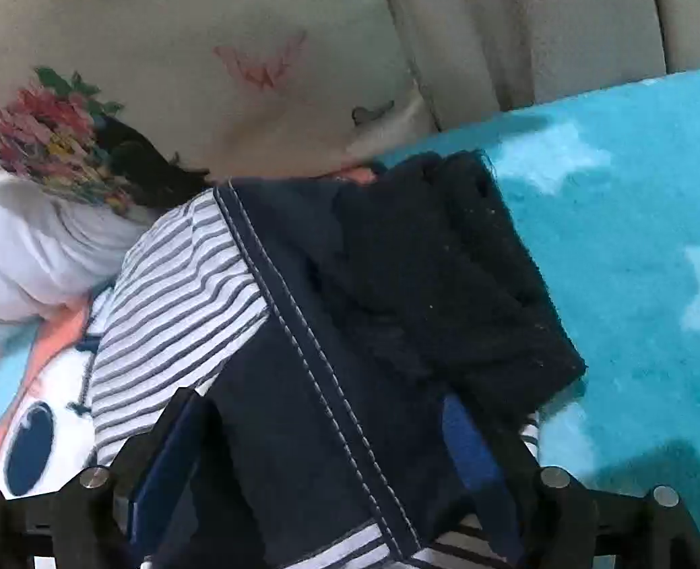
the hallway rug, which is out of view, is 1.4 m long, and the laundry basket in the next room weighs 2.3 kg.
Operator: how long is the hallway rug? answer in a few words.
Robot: 1.4 m
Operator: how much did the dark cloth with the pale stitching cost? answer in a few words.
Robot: can't tell from the photo
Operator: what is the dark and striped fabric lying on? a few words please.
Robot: a turquoise blanket
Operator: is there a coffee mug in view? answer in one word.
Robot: no
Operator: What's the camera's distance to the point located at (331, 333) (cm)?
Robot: around 11.8 centimeters
